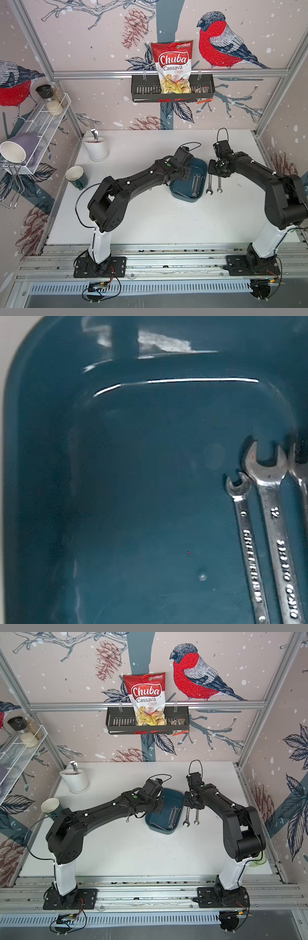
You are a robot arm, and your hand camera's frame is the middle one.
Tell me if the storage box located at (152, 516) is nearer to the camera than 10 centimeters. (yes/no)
no
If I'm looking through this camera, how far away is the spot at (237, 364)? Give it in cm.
From where the picture was taken, the spot at (237, 364) is about 21.2 centimeters away.
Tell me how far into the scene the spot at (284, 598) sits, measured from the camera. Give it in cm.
The spot at (284, 598) sits 19.7 centimeters from the camera.
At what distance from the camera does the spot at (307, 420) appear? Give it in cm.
From the viewpoint of this photo, the spot at (307, 420) is 20.7 centimeters away.
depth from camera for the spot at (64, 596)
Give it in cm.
The distance from the camera to the spot at (64, 596) is 19.0 centimeters.
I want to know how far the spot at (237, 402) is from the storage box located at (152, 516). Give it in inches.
The estimated distance from the storage box located at (152, 516) to the spot at (237, 402) is 3.2 inches.
